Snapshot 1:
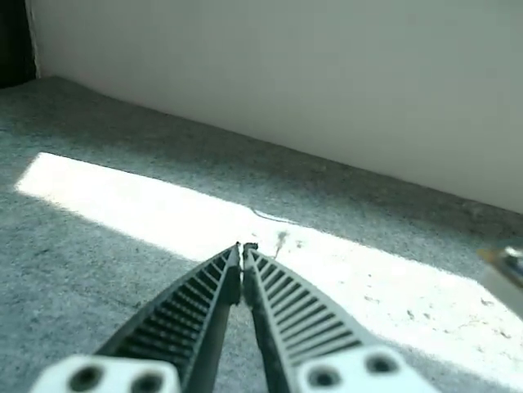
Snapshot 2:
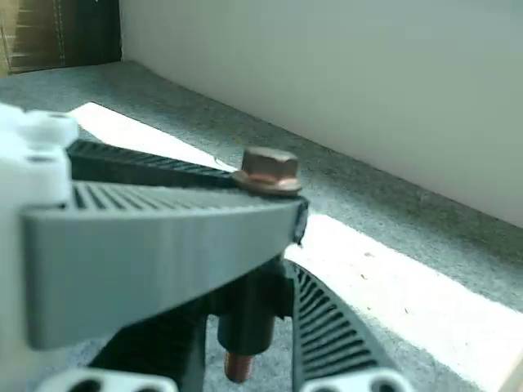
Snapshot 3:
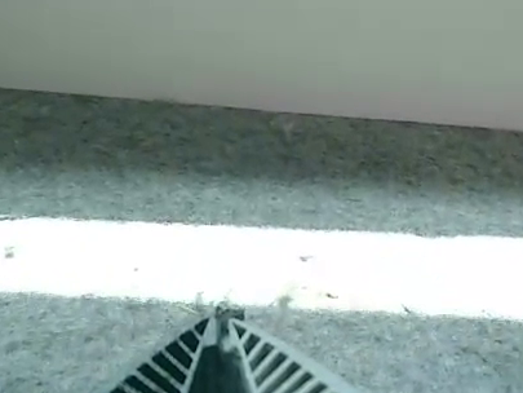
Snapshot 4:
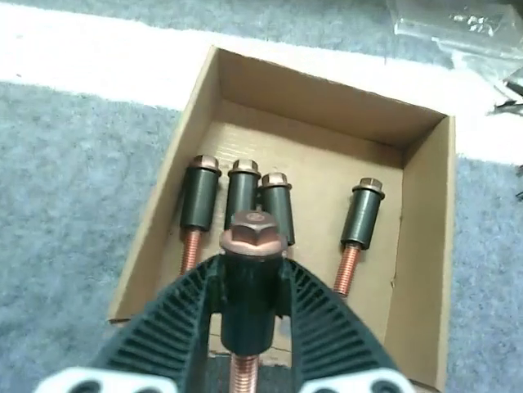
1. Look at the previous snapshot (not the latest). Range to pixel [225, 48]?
0.439 metres.
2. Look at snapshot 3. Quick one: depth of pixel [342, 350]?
0.281 metres.
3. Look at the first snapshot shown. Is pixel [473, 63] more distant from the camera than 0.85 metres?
No.
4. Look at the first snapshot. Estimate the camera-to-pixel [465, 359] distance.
0.256 metres.
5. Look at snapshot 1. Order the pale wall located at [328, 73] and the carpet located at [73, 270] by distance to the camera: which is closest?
The carpet.
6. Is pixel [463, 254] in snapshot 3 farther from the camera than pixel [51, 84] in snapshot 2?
No.
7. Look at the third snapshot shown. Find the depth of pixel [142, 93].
0.449 metres.
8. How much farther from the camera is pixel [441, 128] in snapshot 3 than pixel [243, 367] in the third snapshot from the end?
0.382 metres.
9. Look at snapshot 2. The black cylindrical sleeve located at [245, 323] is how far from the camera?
0.108 metres.
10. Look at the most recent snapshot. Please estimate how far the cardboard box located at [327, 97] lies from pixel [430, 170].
0.076 metres.
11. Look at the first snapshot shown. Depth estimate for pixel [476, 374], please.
0.247 metres.
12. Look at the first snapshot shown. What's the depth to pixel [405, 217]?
0.390 metres.
